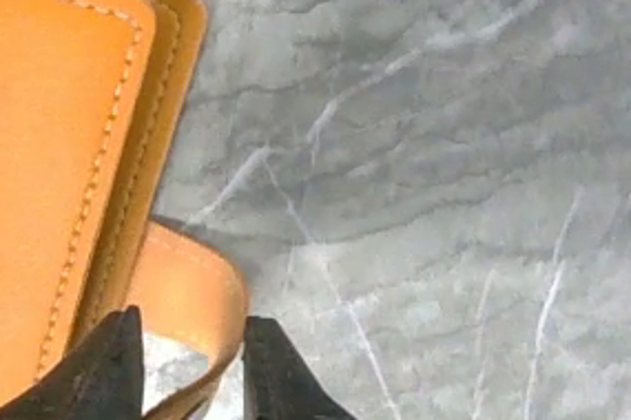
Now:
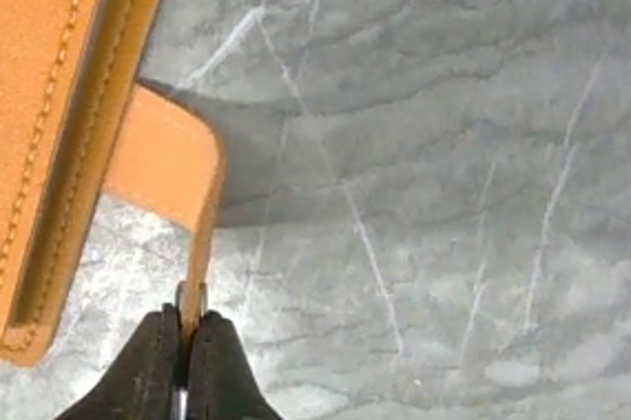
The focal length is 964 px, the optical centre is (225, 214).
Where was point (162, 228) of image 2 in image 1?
[178, 353]
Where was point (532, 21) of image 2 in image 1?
[518, 151]
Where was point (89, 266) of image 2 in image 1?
hidden
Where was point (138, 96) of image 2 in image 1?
[152, 232]
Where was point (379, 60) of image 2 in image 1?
[378, 192]
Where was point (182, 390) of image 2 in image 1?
on the gripper
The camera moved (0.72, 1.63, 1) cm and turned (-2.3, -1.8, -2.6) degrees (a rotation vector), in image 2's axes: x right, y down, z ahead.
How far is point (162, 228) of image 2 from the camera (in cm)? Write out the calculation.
Same point in image 1: (178, 353)
Lens distortion: small
Corrected for the turn = (178, 353) rotated by (2.3, 1.8, 2.6) degrees = (203, 312)
Shift in y = 312 - 228 = 84 px
Pixels from centre = 312 - 214 = 98 px
Depth = (focal length * move down - pixels from centre * move ahead) / shift = (964 * 1.63 - 98 * 1) / 84 = (1571.32 - 98) / 84 = 1473.32 / 84 = 17.5 cm
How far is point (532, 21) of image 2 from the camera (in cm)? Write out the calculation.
Same point in image 1: (518, 151)
Lens distortion: small
Corrected for the turn = (518, 151) rotated by (2.3, 1.8, 2.6) degrees = (556, 125)
Shift in y = 125 - 21 = 104 px
Pixels from centre = 125 - 214 = -89 px
Depth = (focal length * move down - pixels from centre * move ahead) / shift = (964 * 1.63 - (-89) * 1) / 104 = (1571.32 - (-89)) / 104 = 1660.32 / 104 = 16.0 cm
